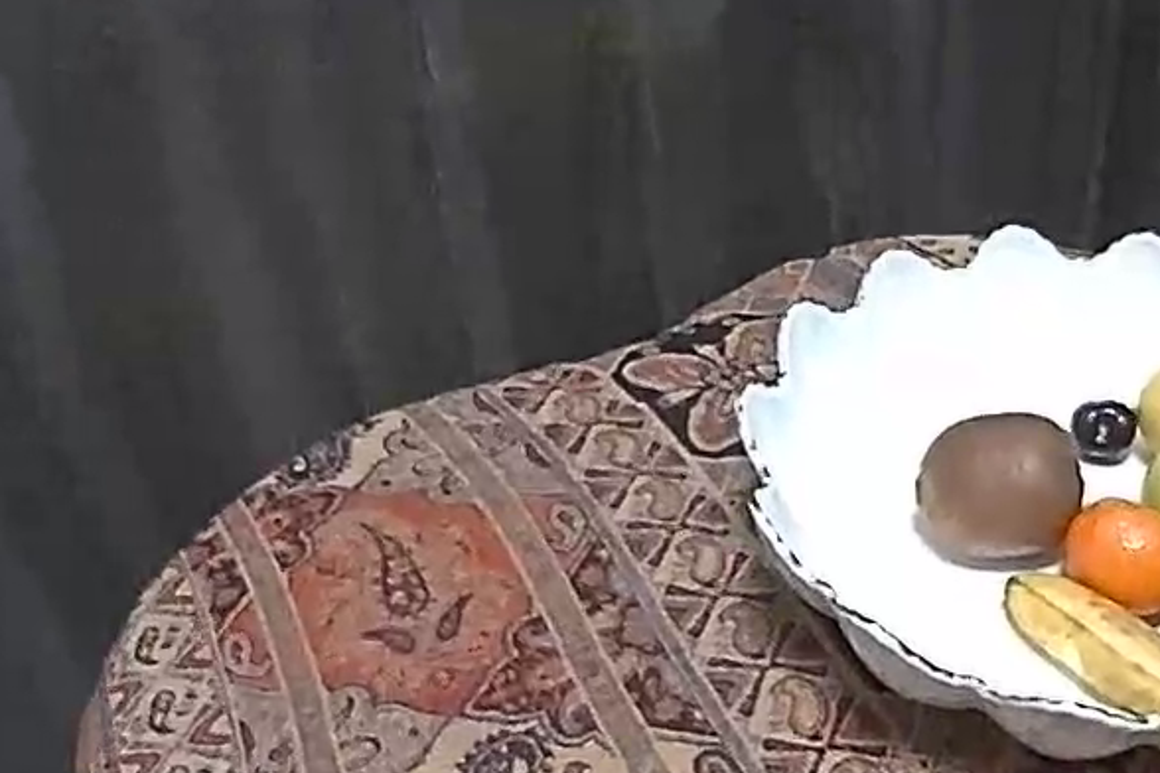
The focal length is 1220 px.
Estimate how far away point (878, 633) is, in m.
0.357
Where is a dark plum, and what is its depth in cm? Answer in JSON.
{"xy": [1103, 432], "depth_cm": 49.7}
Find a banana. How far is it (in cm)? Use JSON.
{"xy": [1109, 649], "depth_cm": 39.8}
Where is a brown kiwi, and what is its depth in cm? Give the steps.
Pixel: (995, 488)
Edge pixels: (916, 492), (1084, 492)
Size in the image = 1084 - 916 = 168 px
Actual size: about 6.3 cm
Distance from the camera = focal length * actual size / size in the image = 1220 * 6.3 / 168 = 45.8 cm
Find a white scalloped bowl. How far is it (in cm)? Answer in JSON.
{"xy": [843, 379], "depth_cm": 49.7}
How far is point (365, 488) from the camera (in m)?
0.520
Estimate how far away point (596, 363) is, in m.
0.589
